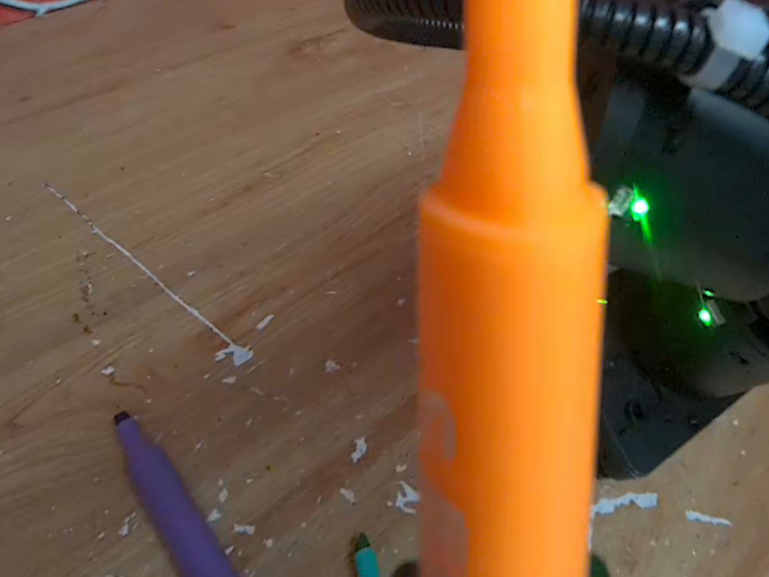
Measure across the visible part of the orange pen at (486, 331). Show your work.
True size ≈ 1.5 cm
Edge pixels: (420, 331), (600, 331)
Size in pixels = 600 - 420 = 180 px
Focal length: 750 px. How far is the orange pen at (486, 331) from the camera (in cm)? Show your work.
Distance from the camera = focal length · true size / size in pixels = 750 · 1.5 / 180 = 6.2 cm
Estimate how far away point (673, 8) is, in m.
0.129
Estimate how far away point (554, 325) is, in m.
0.060
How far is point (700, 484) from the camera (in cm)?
32.4
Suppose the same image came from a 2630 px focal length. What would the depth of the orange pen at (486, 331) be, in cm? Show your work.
Distance from the camera = focal length · true size / size in pixels = 2630 · 1.5 / 180 = 21.9 cm
